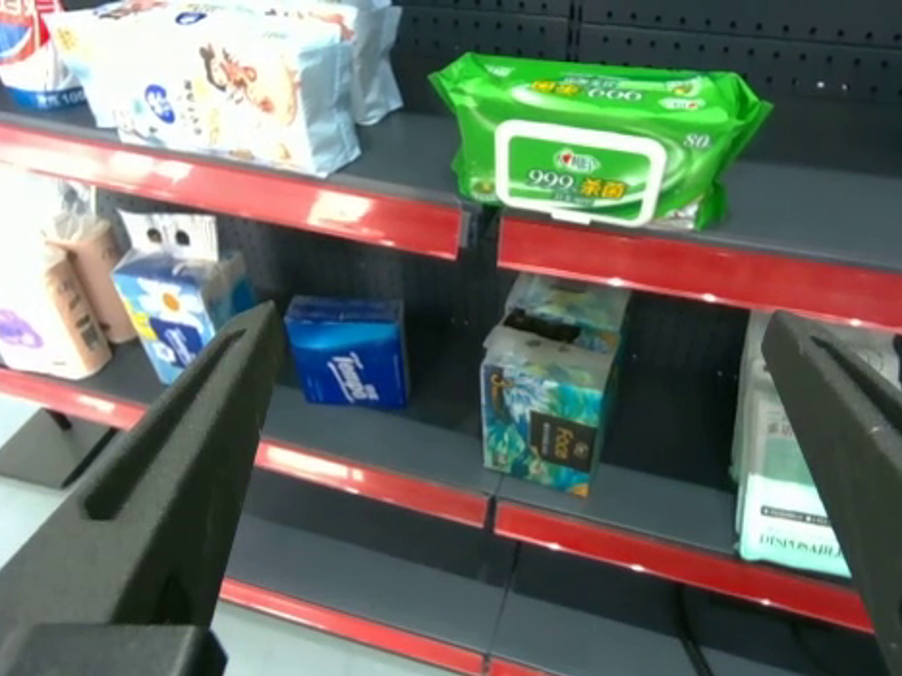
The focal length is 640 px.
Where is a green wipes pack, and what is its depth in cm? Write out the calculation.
Location: (603, 143)
Endpoints: (462, 133), (737, 154)
Apparent span = √((737 − 462)² + (154 − 133)²) = 276 px
True span ≈ 18.5 cm
Depth = focal length × true span / apparent span = 640 × 18.5 / 276 = 42.9 cm
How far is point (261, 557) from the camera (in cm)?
108.8
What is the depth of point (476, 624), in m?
1.00
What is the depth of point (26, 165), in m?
0.63
